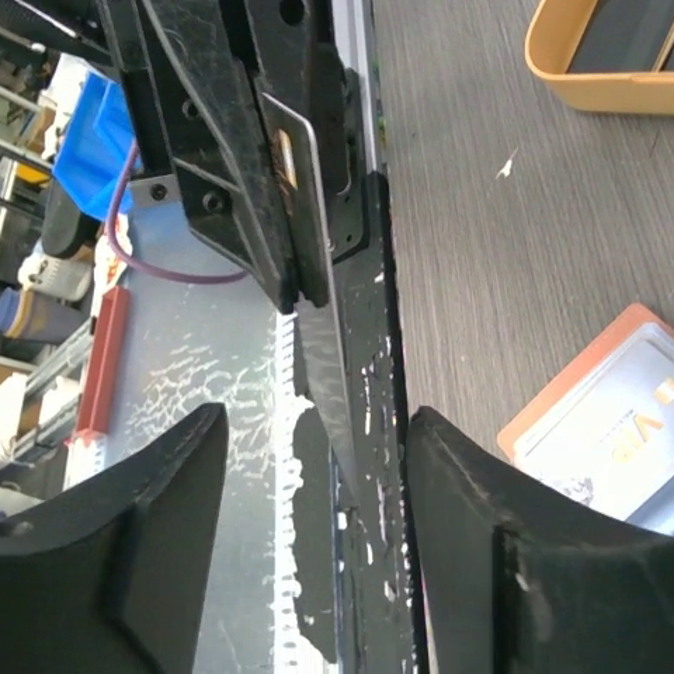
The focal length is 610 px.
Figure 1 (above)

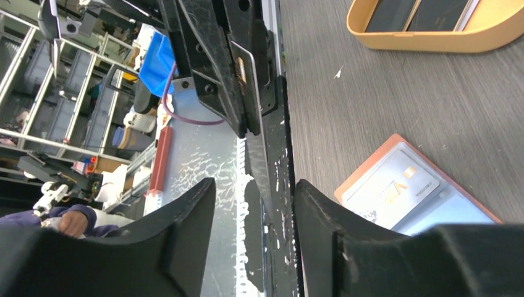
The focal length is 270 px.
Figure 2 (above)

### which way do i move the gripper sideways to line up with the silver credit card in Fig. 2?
Right.

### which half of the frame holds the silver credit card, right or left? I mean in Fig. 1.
Right.

